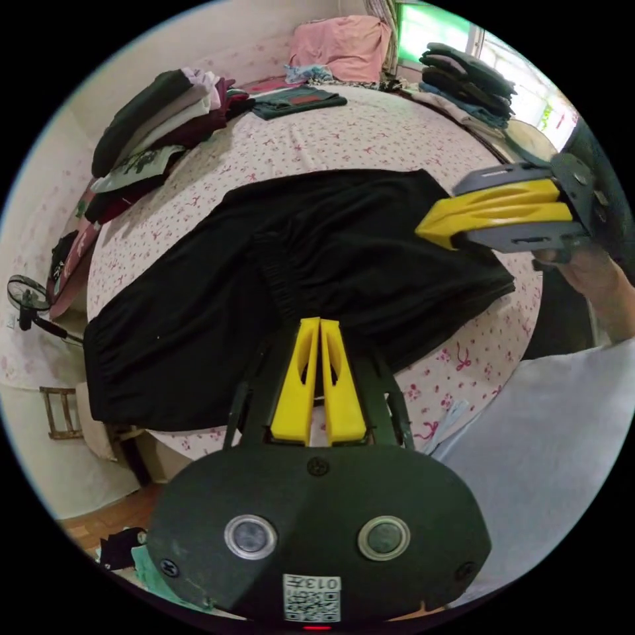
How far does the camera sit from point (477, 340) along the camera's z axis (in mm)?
213

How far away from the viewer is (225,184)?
29.4cm

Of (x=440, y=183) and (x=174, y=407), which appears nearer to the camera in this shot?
(x=174, y=407)

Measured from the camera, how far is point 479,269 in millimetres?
224

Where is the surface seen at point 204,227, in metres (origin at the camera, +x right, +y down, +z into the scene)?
(-0.200, -0.162, 0.257)

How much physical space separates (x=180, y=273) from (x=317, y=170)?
304 mm

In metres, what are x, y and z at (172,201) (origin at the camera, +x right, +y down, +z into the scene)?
(-0.356, -0.289, 0.301)

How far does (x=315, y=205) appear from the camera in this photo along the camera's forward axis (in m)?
0.252

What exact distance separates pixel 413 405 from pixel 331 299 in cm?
16.7

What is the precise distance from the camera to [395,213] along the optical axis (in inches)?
9.67

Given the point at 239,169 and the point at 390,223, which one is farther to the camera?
the point at 239,169

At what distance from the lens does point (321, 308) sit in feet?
0.722

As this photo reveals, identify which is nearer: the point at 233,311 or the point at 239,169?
the point at 233,311

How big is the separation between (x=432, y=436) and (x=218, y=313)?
0.326 metres

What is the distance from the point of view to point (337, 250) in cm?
23.4

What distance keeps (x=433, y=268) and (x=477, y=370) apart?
6.31 inches

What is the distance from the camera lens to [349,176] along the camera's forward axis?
263 mm

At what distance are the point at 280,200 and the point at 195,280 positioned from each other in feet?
0.596

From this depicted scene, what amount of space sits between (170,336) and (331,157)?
0.436 m

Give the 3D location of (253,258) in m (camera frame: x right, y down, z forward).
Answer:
(-0.092, -0.087, 0.237)

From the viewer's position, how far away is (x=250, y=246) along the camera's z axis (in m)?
0.240
